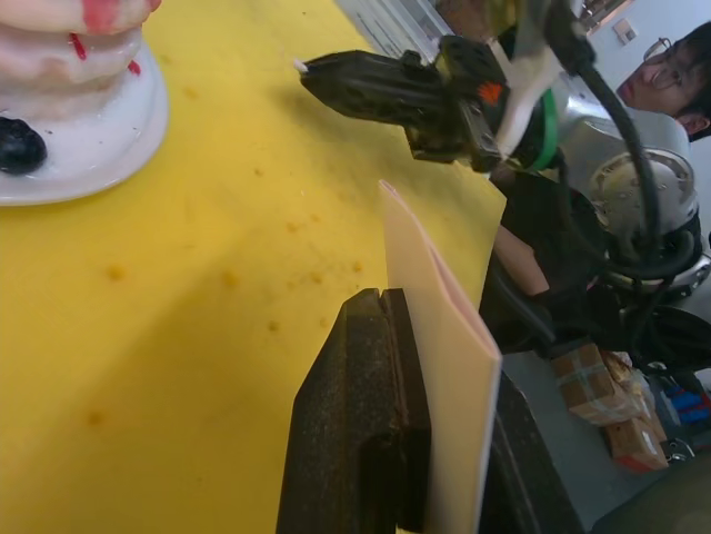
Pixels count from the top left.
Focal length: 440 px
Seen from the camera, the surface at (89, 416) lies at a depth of 4 in.
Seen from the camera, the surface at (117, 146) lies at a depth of 5 in.
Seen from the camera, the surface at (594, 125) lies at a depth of 10 in.
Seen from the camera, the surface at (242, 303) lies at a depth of 5 in.
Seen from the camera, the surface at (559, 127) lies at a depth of 10 in.
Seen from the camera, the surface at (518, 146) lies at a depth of 10 in.
